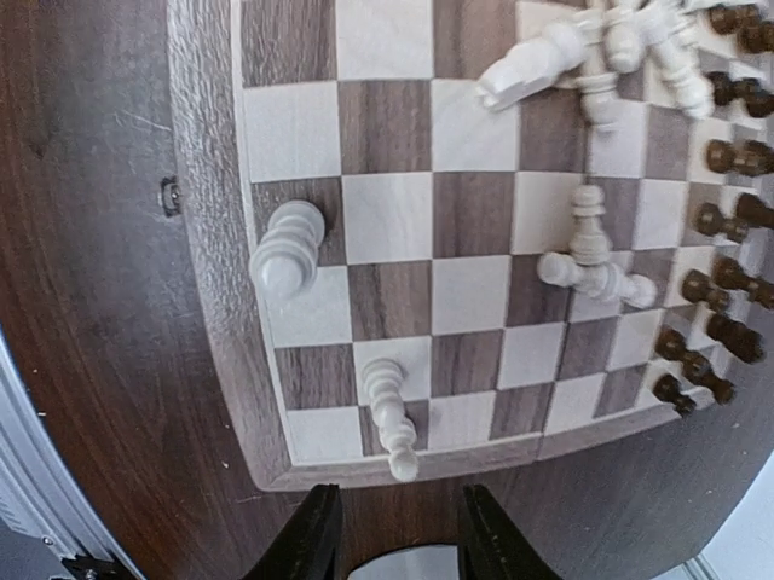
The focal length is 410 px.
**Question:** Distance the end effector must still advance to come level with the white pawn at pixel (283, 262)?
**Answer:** 0.019 m

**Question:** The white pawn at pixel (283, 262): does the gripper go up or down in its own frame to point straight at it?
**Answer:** up

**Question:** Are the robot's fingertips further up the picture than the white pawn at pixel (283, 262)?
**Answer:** no

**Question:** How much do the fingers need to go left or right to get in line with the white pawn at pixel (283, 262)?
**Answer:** 0.025 m left

